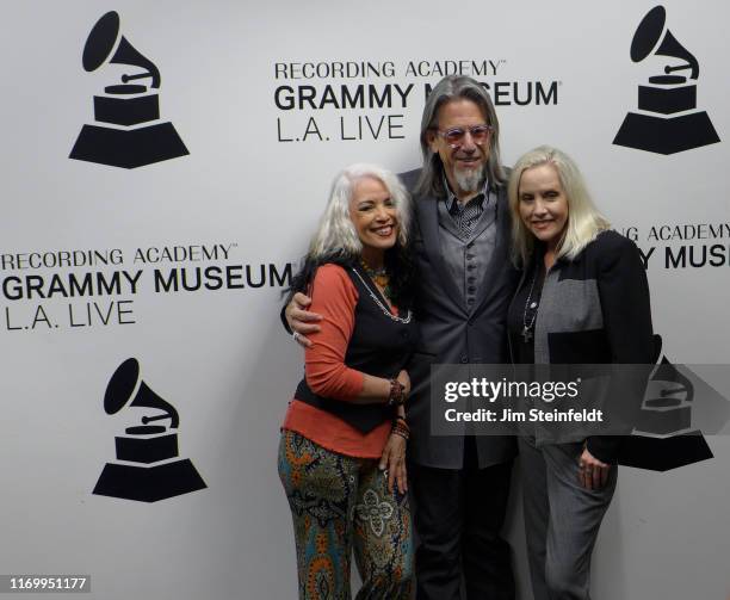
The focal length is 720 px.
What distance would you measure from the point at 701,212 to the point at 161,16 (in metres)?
1.78

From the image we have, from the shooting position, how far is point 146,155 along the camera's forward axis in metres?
2.16

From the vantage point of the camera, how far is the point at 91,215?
7.10 feet

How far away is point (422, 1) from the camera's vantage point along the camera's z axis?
2.14m

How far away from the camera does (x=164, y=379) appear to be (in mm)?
2242

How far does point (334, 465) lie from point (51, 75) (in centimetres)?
140

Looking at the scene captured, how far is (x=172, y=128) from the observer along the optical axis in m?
2.15

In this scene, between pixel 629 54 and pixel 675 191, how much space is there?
0.45 m

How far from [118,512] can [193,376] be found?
19.7 inches

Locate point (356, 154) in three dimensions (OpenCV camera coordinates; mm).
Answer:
(-28, -449, 2207)

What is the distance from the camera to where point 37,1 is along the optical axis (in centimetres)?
208

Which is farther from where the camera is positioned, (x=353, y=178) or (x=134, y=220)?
(x=134, y=220)

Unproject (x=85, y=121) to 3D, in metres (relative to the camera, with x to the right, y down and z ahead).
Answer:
(-0.83, -0.53, 2.13)

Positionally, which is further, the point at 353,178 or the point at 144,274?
the point at 144,274

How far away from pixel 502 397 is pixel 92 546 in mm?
1390

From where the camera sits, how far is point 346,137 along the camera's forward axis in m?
2.20

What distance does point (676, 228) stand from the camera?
229 cm

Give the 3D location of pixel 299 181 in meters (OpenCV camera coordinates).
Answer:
(-0.20, -0.36, 2.20)

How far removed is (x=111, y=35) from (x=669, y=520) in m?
2.35

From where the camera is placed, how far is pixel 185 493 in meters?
2.29

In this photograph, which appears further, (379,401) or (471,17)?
(471,17)
